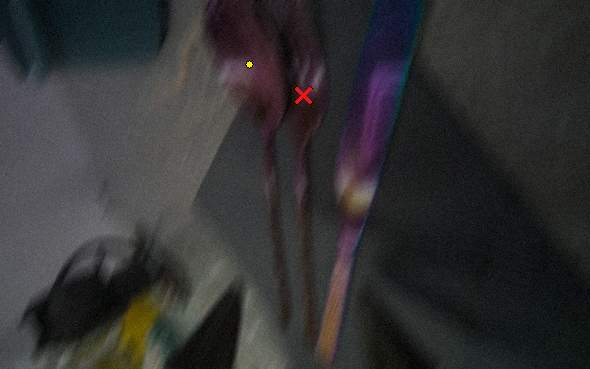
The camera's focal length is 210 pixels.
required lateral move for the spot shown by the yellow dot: left
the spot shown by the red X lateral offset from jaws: right 0.4 cm
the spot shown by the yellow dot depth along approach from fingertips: 3.8 cm
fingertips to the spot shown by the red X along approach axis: 3.5 cm
